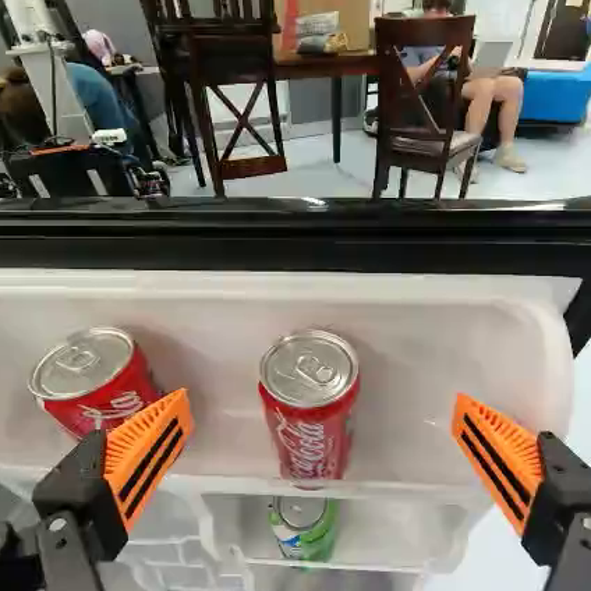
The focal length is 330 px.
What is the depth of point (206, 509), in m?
0.261
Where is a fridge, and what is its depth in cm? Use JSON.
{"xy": [477, 298], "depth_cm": 16.6}
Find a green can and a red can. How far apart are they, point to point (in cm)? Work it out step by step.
Green can: pixel (304, 522), depth ≈ 28.8 cm
Red can: pixel (91, 382), depth ≈ 17.4 cm
Gap across the image ≈ 17.5 cm
Depth gap = 28.8 - 17.4 = 11.4 cm
Distance = √(gap across the image² + depth gap²) = √(17.5² + 11.4²) = 20.9 cm
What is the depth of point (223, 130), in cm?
299.3
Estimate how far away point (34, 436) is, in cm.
24.5
